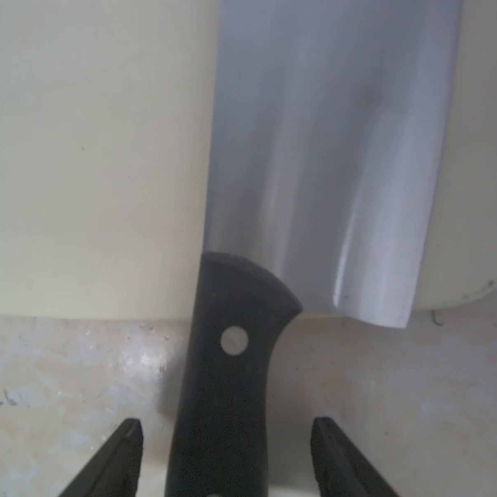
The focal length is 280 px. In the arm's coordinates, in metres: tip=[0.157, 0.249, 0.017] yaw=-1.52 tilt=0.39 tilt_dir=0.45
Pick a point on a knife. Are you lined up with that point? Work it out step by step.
Knife: at (319, 150)
Going straight down, the gripper lands at: (228, 415)
Error right in the picture ≈ 0.027 m
Error up in the picture ≈ 0.082 m
Picture right, in the arm's axes = (cos(yaw), sin(yaw)) = (cos(-1.52), sin(-1.52)) = (0.051, -0.999)
Picture up, in the arm's axes = (-sin(yaw), cos(yaw)) = (0.999, 0.051)
Move = error right × picture right + error up × picture up = 0.027 × (0.051, -0.999) + 0.082 × (0.999, 0.051) = (0.083, -0.023) m
New position = tip + move = (0.157, 0.249) + (0.083, -0.023) = (0.240, 0.226) m
Distance to move = √(0.083² + (-0.023)²) = 0.086 m
Lined up (within 0.02 m)? 0.086 ≥ 0.02, so no
